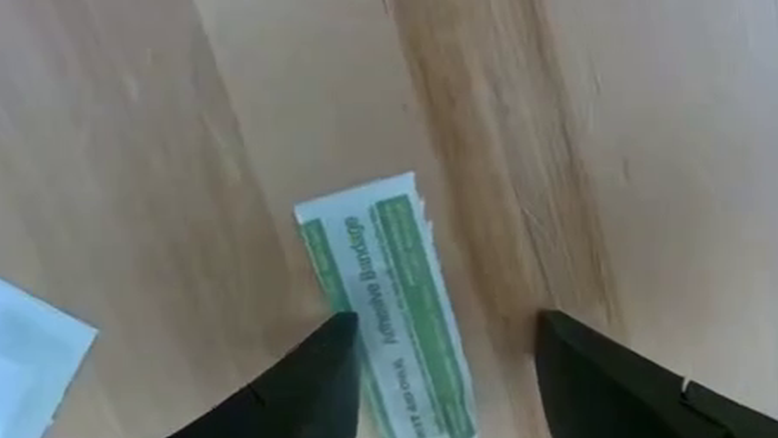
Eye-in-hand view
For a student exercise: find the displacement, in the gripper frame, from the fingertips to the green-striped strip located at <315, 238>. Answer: left by 2.5 cm, up by 2.6 cm, back by 1.2 cm
